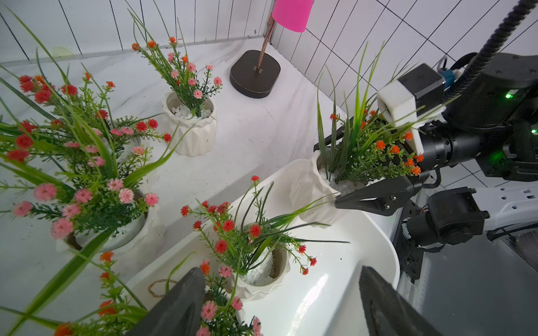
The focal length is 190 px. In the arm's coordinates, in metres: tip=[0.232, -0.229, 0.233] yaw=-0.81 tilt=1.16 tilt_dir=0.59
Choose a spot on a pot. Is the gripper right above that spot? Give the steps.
Pot: at (197, 144)
Going straight down, the gripper lands at: (218, 305)
Offset right in the picture ≈ -0.083 m
Offset up in the picture ≈ 0.217 m
Picture right, in the arm's axes = (cos(yaw), sin(yaw)) = (cos(-0.81), sin(-0.81)) = (0.689, -0.724)
Picture up, in the arm's axes = (-sin(yaw), cos(yaw)) = (0.724, 0.689)
Move = offset right × picture right + offset up × picture up = -0.083 × (0.689, -0.724) + 0.217 × (0.724, 0.689) = (0.100, 0.210) m
New position = tip + move = (0.232, -0.229) + (0.100, 0.210) = (0.332, -0.019) m
Length of the move = √(0.100² + 0.210²) = 0.233 m
Lined up (within 0.02 m)? 0.233 ≥ 0.02, so no
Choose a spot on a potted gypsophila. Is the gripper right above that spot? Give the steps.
Potted gypsophila: at (189, 107)
Going straight down, the gripper lands at: (218, 305)
Offset right in the picture ≈ -0.103 m
Offset up in the picture ≈ 0.239 m
Picture right, in the arm's axes = (cos(yaw), sin(yaw)) = (cos(-0.81), sin(-0.81)) = (0.689, -0.724)
Picture up, in the arm's axes = (-sin(yaw), cos(yaw)) = (0.724, 0.689)
Move = offset right × picture right + offset up × picture up = -0.103 × (0.689, -0.724) + 0.239 × (0.724, 0.689) = (0.102, 0.239) m
New position = tip + move = (0.232, -0.229) + (0.102, 0.239) = (0.334, 0.010) m
Length of the move = √(0.102² + 0.239²) = 0.260 m
Lined up (within 0.02 m)? 0.260 ≥ 0.02, so no
